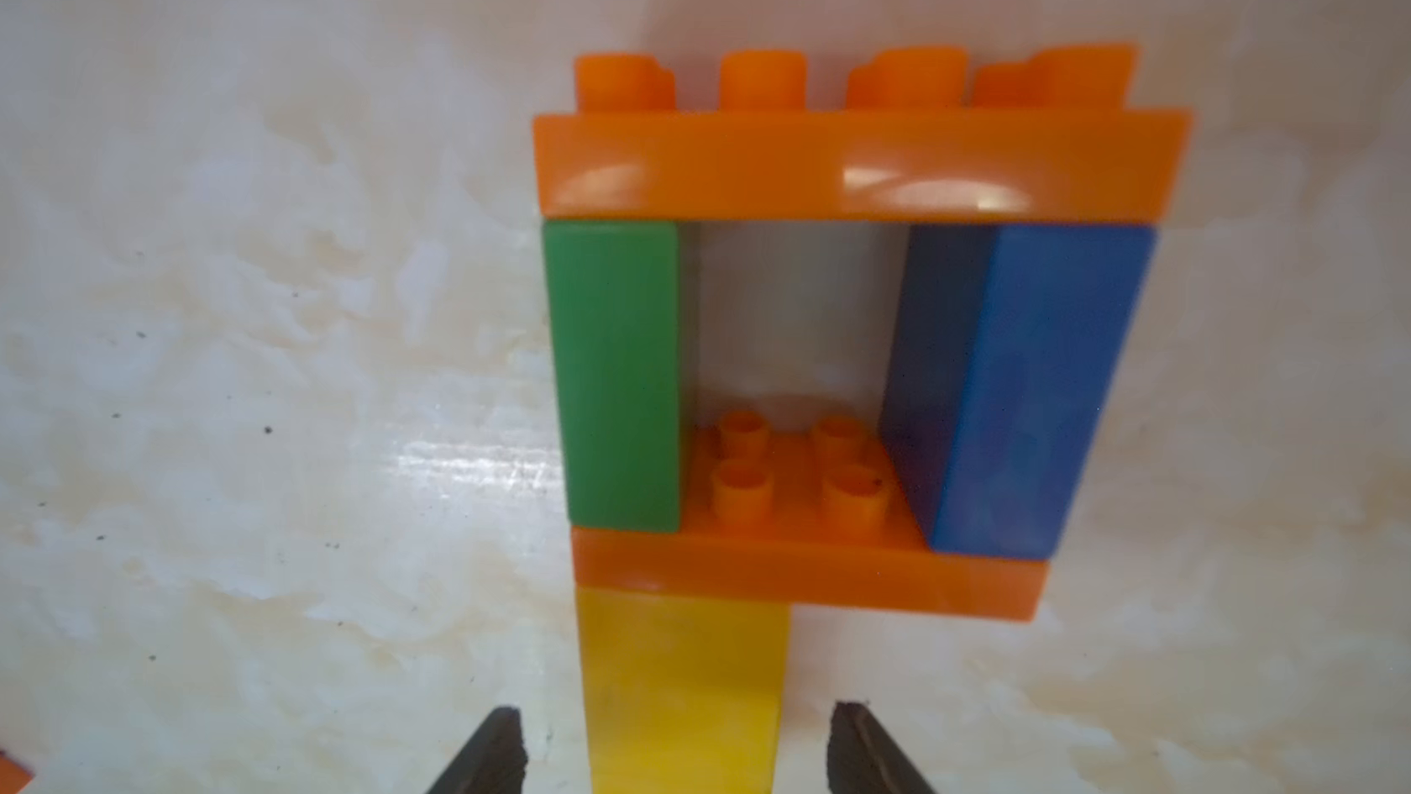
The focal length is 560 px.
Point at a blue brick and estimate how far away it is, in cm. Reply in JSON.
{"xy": [1016, 302], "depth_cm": 6.1}
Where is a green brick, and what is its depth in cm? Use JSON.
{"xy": [619, 292], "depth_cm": 6.6}
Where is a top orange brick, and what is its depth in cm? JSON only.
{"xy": [1039, 152], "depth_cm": 5.6}
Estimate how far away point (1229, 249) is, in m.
0.085
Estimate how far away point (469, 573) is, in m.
0.127
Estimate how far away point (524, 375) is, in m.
0.106
